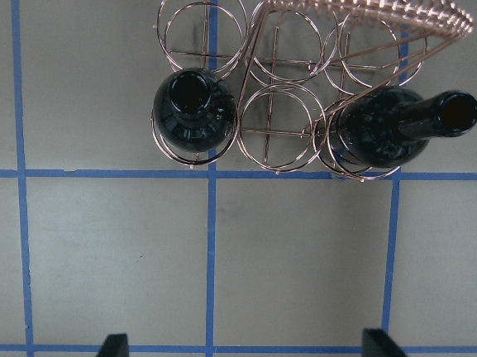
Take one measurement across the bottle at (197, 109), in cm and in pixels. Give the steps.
Real span ≈ 7.0 cm
Endpoints: (154, 109), (235, 109)
Apparent span = 235 − 154 = 81 px
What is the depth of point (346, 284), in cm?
51.3
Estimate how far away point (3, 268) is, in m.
0.507
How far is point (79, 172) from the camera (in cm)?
49.2
